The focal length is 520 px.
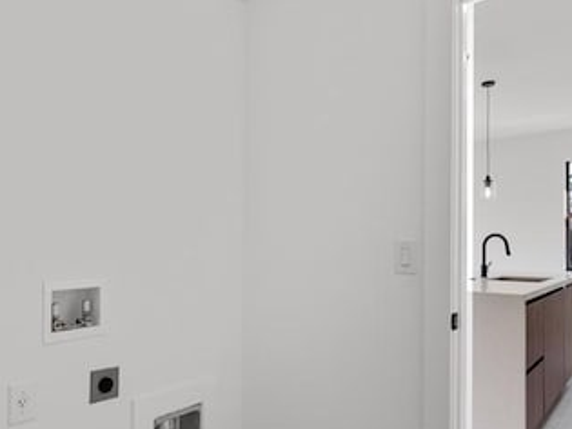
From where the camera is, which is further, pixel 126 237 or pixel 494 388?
pixel 494 388

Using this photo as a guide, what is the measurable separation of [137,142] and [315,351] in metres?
1.07

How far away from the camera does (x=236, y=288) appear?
7.53 feet

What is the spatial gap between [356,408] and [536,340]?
1705 millimetres

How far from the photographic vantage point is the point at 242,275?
91.5 inches

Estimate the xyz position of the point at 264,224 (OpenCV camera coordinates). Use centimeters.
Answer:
(-11, 5, 226)

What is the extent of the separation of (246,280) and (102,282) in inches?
29.6

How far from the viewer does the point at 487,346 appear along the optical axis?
293 centimetres

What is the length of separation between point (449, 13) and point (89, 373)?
5.49 ft

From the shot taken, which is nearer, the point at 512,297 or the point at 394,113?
the point at 394,113

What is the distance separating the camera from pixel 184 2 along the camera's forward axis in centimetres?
209

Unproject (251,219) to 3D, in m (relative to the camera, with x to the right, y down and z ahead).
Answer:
(-0.17, 0.03, 2.31)

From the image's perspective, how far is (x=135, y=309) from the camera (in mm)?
1824

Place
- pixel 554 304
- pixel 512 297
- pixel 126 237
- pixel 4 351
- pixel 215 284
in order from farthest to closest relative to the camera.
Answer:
pixel 554 304, pixel 512 297, pixel 215 284, pixel 126 237, pixel 4 351

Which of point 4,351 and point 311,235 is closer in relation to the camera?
point 4,351

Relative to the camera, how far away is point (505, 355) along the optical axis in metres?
2.88

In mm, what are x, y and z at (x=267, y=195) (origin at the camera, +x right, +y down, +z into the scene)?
(-90, -78, 2258)

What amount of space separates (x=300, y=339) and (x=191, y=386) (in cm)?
48

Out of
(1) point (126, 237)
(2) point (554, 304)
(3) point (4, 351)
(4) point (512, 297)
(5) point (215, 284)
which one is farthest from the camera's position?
(2) point (554, 304)

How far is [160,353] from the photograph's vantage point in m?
1.91

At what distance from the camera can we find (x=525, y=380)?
285cm

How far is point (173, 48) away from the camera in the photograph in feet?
6.67

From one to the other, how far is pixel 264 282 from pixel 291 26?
1091mm
